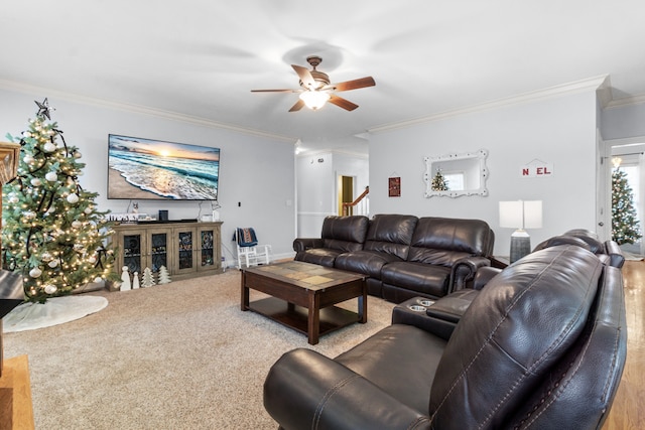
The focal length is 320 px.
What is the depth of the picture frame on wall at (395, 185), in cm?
560.5
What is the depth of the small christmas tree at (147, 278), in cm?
438.7
